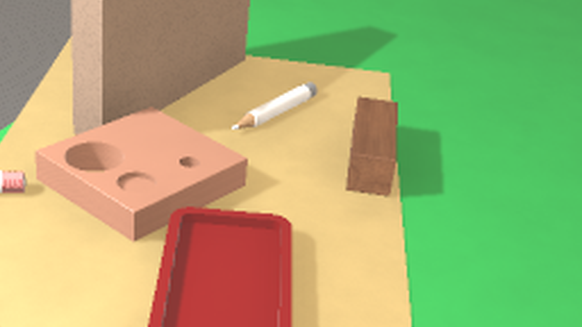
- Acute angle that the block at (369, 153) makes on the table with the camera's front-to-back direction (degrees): 3
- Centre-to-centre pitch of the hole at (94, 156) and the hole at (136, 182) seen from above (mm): 55
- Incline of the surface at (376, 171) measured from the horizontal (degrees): 89
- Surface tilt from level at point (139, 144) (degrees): 0
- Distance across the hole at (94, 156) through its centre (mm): 51
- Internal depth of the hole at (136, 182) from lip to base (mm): 6
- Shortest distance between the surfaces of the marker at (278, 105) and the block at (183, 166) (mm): 57
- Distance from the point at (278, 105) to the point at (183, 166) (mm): 186
